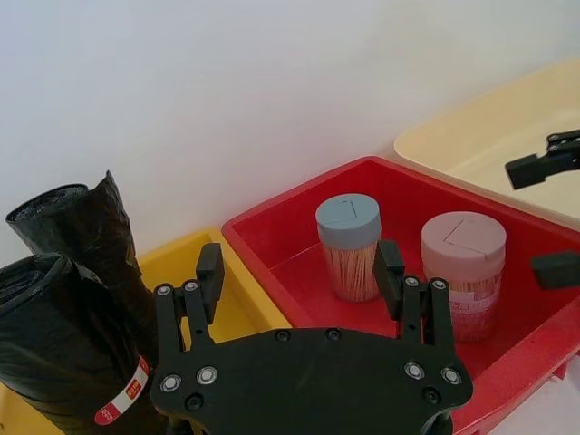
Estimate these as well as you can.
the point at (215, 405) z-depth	93 mm.
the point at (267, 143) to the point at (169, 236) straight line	131 mm.
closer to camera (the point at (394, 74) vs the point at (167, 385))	The point at (167, 385).
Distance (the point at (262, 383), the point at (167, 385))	27 mm.
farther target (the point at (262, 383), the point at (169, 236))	The point at (169, 236).
